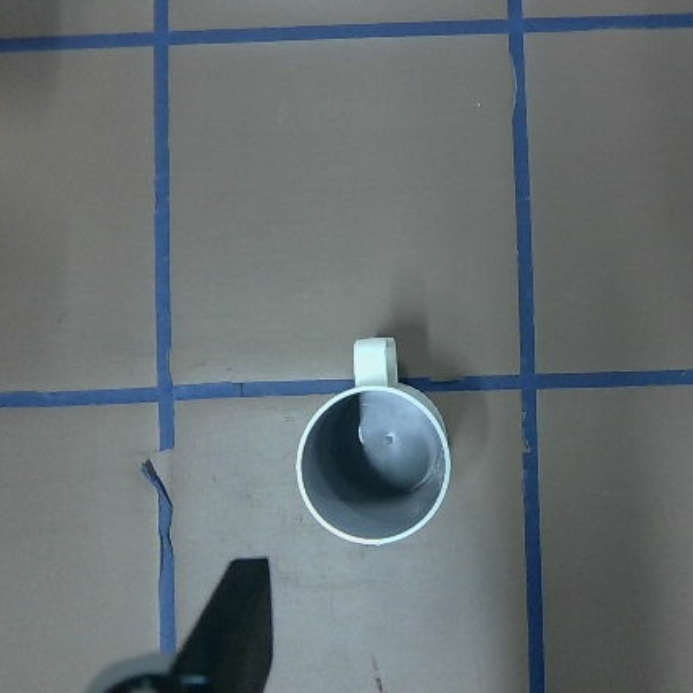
The distance separating the cup located at 372,466 from the fingertips is 34.1 cm.
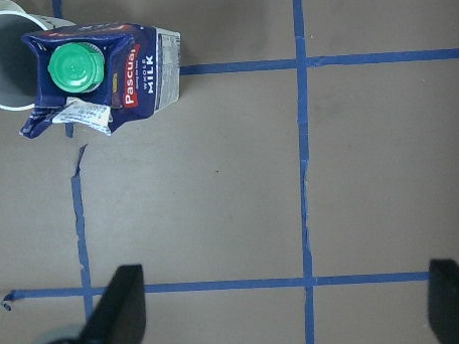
The distance separating the green cap from the fingertips is 19.2 cm.
